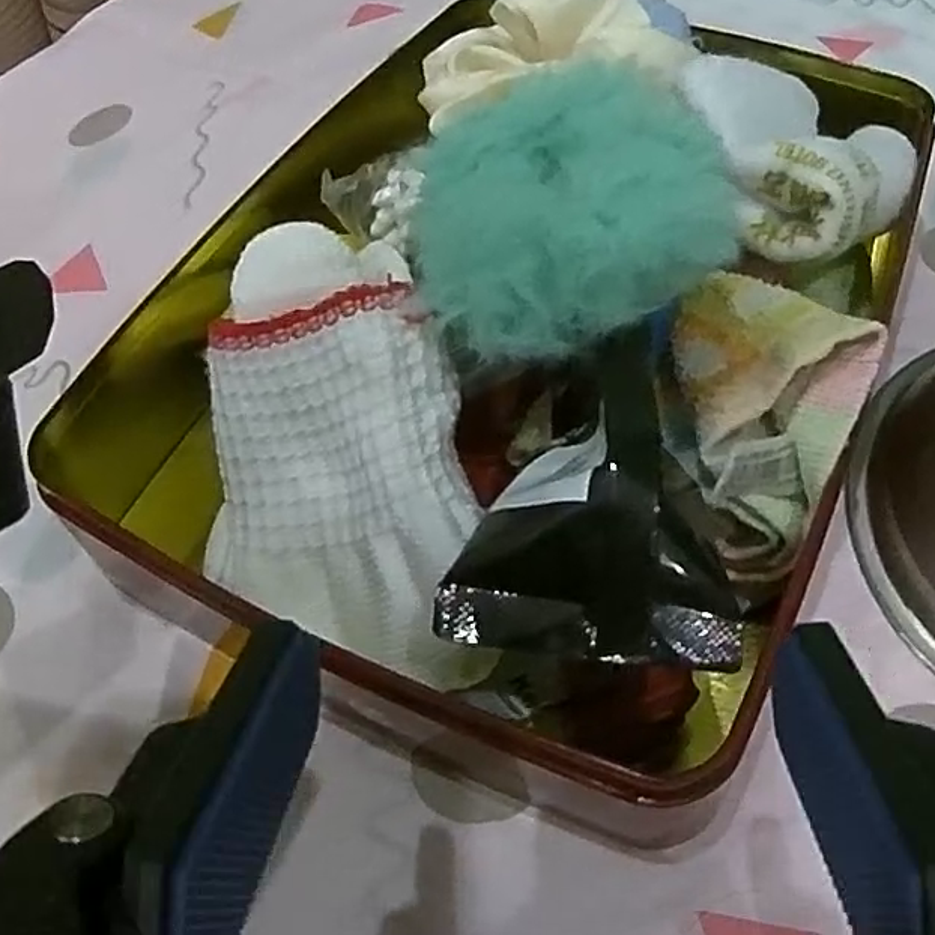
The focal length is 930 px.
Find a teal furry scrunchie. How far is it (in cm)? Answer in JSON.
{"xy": [577, 200], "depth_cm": 16.7}
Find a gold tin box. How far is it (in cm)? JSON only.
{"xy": [119, 451], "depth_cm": 22.8}
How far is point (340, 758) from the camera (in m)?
0.196
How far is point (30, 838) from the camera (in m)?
0.069
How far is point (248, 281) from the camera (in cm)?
18.2
